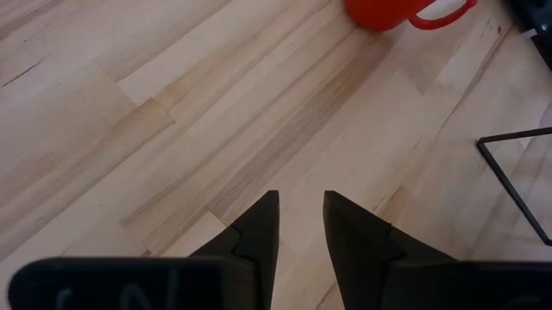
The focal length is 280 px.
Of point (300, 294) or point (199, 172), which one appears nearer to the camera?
point (199, 172)

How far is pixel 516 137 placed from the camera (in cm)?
33.2

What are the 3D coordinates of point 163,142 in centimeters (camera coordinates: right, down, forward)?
(-9.1, -1.2, 22.1)

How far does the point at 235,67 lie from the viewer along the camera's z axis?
251mm

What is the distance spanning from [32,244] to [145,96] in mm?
126

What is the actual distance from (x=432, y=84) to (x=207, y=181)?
305mm

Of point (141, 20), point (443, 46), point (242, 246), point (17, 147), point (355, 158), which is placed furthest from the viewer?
point (443, 46)

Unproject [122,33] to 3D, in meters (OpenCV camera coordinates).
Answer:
(-0.122, -0.098, 0.216)

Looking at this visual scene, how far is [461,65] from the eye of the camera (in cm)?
38.1

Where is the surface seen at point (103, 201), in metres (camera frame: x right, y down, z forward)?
(-0.126, 0.031, 0.201)

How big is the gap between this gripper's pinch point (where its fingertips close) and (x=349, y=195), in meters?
0.189

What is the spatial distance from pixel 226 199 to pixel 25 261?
137 millimetres

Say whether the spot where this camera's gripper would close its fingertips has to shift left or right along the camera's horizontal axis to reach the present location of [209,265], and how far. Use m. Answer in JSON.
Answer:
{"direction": "left", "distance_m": 0.019}

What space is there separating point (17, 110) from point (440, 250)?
1.379 ft

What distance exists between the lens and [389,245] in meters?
0.064

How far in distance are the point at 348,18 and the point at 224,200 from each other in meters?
0.239

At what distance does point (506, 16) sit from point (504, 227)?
1.079 ft

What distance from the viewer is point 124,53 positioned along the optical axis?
0.216m

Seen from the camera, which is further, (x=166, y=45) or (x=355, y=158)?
(x=355, y=158)

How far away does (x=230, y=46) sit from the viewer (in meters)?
0.251

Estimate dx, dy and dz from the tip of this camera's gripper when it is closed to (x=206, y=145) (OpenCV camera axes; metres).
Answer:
(-0.070, -0.030, 0.124)

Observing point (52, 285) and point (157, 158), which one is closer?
point (52, 285)

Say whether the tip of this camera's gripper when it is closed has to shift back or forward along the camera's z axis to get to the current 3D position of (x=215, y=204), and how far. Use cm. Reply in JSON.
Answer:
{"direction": "forward", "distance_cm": 12.2}

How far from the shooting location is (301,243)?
259 millimetres

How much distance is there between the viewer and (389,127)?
1.040 feet

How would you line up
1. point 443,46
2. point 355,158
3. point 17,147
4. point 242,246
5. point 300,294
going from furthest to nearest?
point 443,46 > point 355,158 > point 300,294 > point 17,147 > point 242,246

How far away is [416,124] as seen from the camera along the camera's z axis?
0.334 meters
